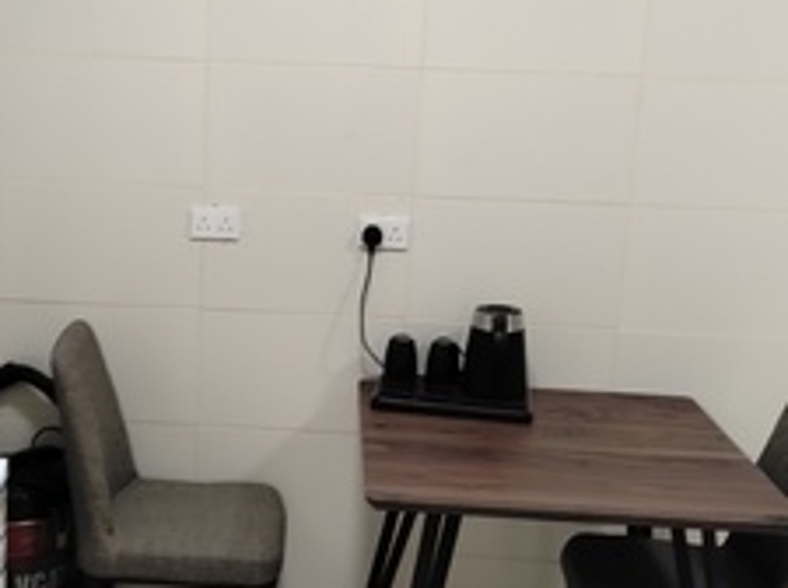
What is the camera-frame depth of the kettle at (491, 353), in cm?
280.5
